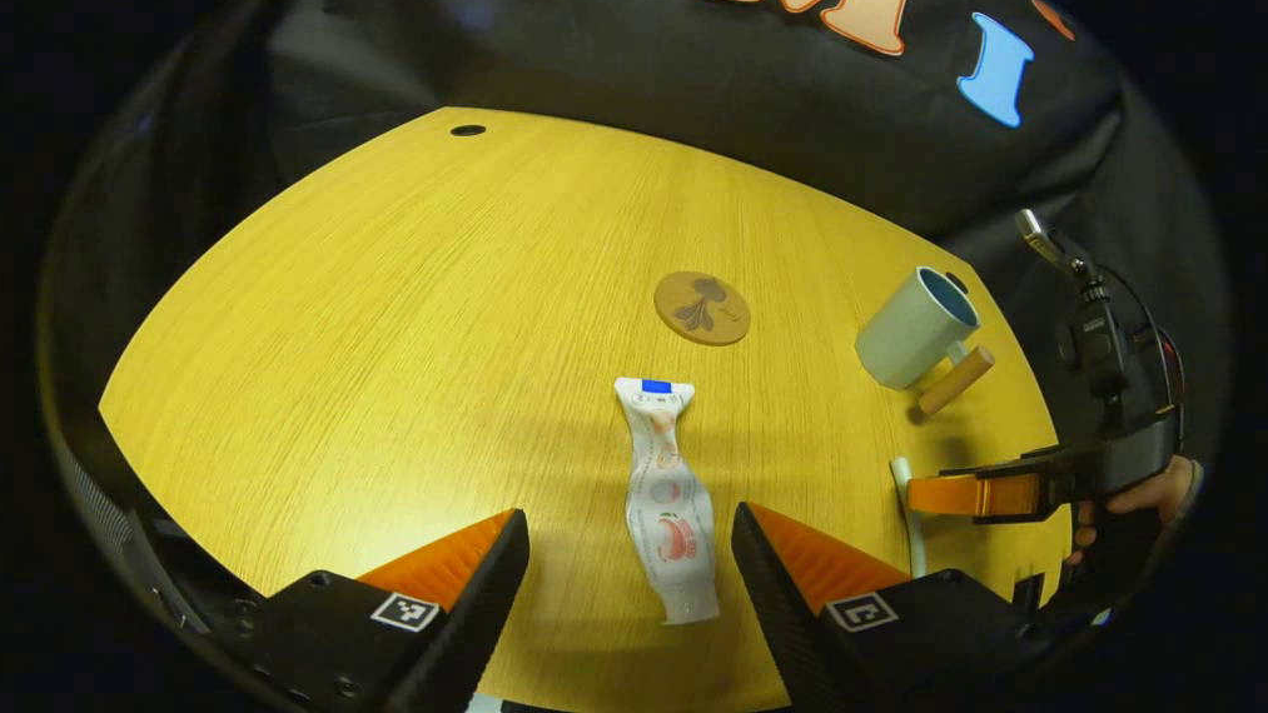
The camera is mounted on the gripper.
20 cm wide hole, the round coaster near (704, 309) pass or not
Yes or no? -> yes
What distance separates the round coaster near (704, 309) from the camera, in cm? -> The depth is 29.9 cm.
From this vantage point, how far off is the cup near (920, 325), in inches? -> 9.6 in.
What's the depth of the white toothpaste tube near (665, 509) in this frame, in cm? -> I'd say 18.0 cm.
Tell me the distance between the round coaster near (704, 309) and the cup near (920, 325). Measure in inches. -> Somewhere around 6.7 in.
